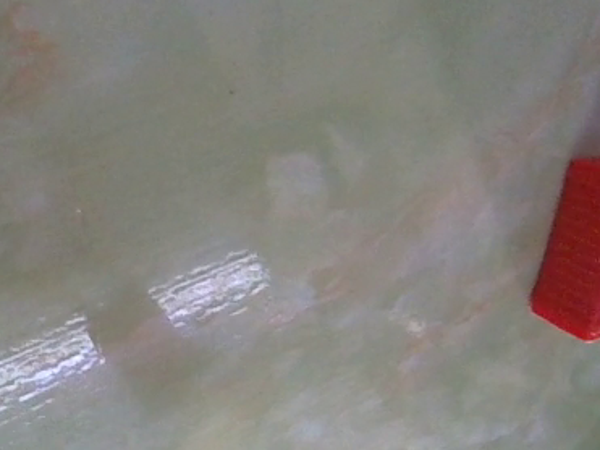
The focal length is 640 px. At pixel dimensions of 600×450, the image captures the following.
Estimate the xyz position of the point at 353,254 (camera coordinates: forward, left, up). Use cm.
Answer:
(14.5, -1.2, -0.7)

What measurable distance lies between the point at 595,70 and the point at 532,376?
9.3 cm

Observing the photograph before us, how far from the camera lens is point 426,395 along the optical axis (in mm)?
178

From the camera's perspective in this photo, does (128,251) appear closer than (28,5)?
No

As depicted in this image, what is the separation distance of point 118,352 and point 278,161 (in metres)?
0.049

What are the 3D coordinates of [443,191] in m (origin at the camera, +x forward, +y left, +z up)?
(0.153, -0.033, 0.007)

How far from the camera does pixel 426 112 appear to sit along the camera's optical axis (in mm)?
142

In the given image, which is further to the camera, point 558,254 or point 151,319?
point 558,254

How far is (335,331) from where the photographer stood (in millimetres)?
151

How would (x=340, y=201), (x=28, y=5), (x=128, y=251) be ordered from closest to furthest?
(x=28, y=5)
(x=128, y=251)
(x=340, y=201)

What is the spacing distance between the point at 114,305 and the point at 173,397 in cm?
2.8

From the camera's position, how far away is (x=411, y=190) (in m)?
0.147

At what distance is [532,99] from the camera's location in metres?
0.158

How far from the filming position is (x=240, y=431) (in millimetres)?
146

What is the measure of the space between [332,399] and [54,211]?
8.6cm

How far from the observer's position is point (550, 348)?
0.666ft

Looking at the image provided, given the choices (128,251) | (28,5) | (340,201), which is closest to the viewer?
(28,5)

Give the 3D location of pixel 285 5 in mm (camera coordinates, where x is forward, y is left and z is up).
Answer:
(116, 3, 38)

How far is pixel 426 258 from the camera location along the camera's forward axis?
0.158m

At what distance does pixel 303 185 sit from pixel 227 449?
6.5 cm

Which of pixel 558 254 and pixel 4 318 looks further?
pixel 558 254

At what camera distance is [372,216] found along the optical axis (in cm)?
14.4
